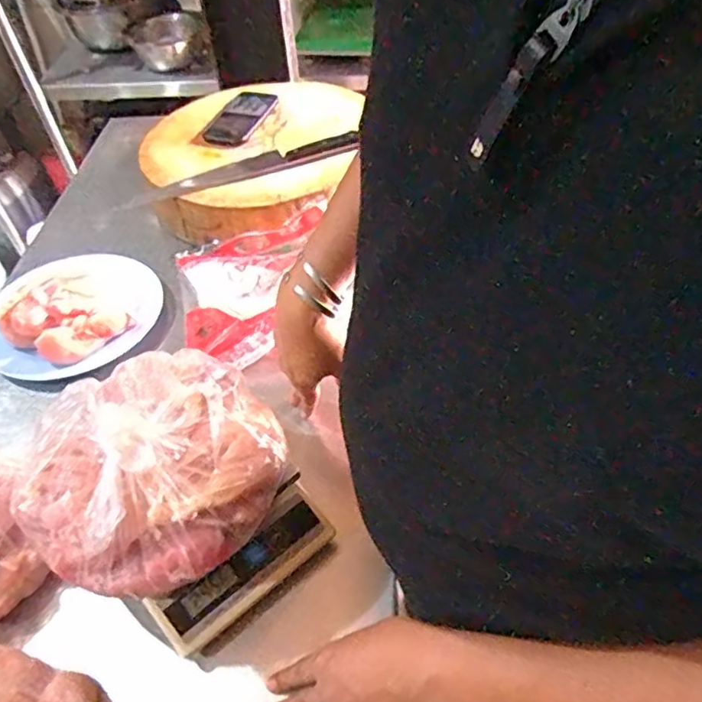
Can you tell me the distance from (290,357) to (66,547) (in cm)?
24.7

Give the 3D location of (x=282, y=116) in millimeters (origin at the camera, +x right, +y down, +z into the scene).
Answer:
(-112, -380, 1008)

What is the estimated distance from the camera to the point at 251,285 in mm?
775

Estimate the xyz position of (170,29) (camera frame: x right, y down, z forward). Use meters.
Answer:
(-0.493, -0.871, 1.697)

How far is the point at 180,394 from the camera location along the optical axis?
1.631 feet

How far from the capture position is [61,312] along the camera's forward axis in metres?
0.749

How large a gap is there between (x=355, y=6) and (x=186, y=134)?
983 mm

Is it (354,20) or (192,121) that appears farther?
(354,20)

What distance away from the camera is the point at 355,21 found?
5.658 feet

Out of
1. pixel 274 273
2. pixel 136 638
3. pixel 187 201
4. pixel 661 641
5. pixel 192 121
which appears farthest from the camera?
pixel 192 121

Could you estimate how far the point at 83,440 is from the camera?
1.607ft

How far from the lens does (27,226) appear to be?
1.948 meters

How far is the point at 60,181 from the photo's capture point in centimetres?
210.7

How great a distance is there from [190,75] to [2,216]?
0.770 meters

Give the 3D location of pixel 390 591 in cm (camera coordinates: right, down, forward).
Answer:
(3.6, 22.2, 54.1)

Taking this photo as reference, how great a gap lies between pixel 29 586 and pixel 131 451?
0.211 meters

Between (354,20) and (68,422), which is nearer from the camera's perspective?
(68,422)

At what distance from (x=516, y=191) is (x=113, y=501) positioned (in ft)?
1.221

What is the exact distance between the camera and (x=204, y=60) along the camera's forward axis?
1.722m

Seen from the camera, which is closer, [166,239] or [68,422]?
[68,422]

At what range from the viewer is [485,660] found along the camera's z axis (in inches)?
14.68

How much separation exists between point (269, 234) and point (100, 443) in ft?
1.469

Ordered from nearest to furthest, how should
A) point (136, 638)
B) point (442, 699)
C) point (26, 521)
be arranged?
1. point (442, 699)
2. point (26, 521)
3. point (136, 638)
